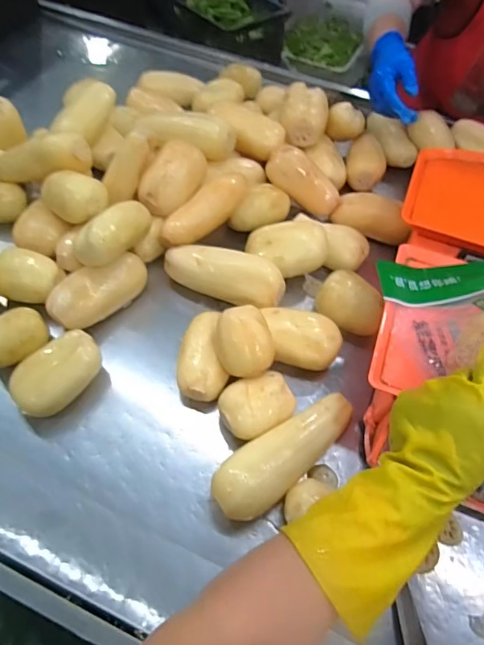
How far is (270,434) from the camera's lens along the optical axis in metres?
0.537

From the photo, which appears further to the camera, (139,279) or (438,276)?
(139,279)

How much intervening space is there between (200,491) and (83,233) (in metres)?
0.372

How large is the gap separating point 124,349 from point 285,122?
482mm

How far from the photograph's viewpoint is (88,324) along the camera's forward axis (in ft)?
2.085

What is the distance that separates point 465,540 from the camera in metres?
0.532

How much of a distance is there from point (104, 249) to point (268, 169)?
1.039 ft

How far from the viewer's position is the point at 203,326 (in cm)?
61.9

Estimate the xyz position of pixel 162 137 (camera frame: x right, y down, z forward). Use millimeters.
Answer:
(-128, -296, 717)

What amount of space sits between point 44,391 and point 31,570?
0.198 m

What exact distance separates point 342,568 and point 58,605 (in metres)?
0.318

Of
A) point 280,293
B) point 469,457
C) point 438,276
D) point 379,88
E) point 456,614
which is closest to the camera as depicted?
point 469,457

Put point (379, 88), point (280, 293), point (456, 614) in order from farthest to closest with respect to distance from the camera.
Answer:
point (379, 88)
point (280, 293)
point (456, 614)

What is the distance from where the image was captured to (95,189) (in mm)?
650

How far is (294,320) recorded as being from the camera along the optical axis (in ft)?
2.025

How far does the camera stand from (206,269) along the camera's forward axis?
0.659m

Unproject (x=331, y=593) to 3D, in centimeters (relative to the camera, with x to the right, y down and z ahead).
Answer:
(6.2, 18.7, 30.9)

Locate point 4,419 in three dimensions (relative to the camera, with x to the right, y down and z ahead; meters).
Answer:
(-0.310, 0.126, 0.584)

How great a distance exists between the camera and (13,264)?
0.640 m

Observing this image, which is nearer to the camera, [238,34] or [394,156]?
[394,156]

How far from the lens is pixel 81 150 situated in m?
0.678

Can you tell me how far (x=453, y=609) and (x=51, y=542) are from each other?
454 mm

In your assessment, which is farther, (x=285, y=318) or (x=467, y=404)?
(x=285, y=318)
